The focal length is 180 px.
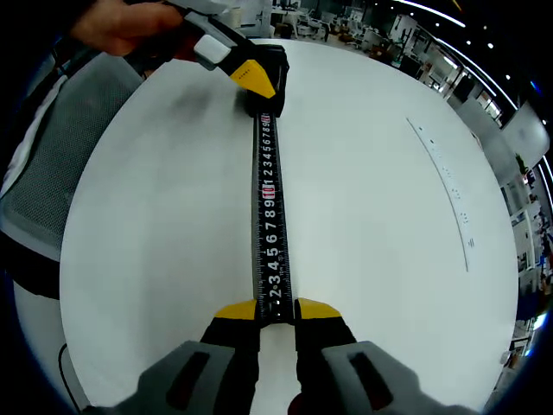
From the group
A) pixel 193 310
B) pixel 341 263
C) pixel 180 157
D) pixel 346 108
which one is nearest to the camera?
pixel 193 310

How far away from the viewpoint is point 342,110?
23.2 centimetres

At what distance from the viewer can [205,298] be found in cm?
12.3

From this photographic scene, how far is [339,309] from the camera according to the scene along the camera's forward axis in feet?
0.425

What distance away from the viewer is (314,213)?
0.525 ft

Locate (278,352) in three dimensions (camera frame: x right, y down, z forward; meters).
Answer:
(-0.001, 0.107, 0.112)

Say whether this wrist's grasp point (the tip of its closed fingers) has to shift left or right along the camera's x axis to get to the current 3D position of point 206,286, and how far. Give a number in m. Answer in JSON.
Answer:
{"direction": "left", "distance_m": 0.061}

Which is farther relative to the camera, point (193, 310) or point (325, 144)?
point (325, 144)

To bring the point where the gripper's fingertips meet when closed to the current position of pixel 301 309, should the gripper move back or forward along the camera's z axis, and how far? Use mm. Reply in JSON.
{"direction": "back", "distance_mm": 35}

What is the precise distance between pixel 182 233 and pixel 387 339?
21.0 cm

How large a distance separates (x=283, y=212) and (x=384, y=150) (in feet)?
0.567

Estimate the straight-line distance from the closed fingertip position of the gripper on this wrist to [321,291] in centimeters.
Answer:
3.1

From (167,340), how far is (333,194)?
202 mm

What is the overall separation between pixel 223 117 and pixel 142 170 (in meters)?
0.119

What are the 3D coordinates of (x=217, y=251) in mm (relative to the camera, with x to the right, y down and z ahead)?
(-50, 30, 139)

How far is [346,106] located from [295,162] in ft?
0.509

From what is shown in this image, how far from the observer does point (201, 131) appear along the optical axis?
188 millimetres

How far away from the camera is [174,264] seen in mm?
130

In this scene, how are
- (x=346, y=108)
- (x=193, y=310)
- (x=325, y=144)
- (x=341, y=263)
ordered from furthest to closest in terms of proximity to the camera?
(x=346, y=108), (x=325, y=144), (x=341, y=263), (x=193, y=310)

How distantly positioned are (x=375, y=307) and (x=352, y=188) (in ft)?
0.385

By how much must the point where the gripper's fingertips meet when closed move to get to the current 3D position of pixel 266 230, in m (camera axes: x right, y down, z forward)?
(-0.013, -0.050, 0.004)

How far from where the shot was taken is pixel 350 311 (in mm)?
129

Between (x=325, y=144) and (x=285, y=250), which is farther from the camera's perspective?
(x=325, y=144)

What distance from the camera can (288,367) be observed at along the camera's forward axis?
4.19 inches

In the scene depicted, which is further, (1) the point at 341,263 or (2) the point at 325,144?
(2) the point at 325,144

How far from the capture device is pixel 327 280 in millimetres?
138

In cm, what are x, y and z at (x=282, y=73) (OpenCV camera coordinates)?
(0.4, -15.0, 15.6)
